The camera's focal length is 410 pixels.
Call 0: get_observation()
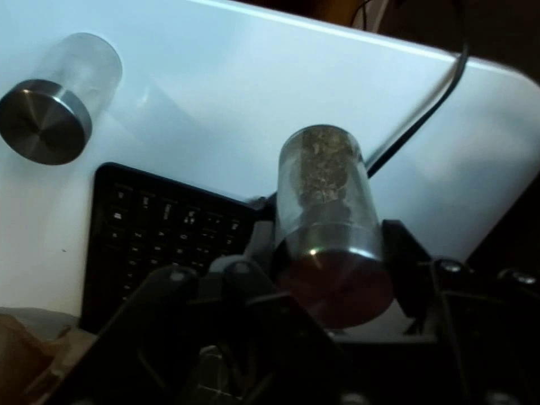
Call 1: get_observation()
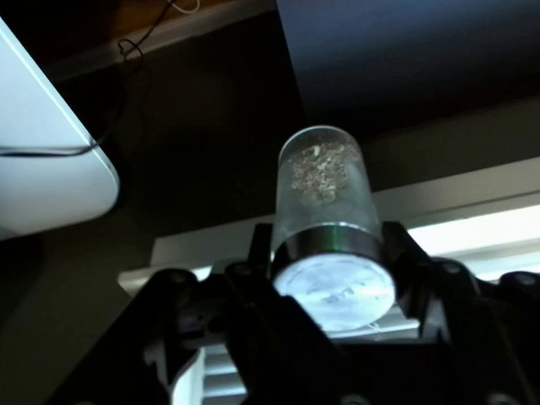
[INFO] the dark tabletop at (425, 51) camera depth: 0.50 m.
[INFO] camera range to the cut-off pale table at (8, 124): 0.46 m.
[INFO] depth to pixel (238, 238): 0.50 m.
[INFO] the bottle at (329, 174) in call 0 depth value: 0.17 m.
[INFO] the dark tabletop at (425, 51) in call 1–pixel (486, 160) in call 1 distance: 0.15 m.
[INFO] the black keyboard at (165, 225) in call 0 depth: 0.35 m.
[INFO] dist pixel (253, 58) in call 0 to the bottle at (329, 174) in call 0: 0.14 m.
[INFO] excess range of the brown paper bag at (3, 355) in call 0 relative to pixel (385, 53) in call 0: 0.11 m.
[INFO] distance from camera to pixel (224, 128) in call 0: 0.31 m.
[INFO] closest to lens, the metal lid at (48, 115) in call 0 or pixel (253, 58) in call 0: The metal lid at (48, 115) in call 0.
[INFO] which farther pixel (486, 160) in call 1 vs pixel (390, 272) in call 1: Pixel (486, 160) in call 1.
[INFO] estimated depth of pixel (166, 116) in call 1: 0.79 m.
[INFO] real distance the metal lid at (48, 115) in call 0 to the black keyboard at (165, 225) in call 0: 0.16 m.
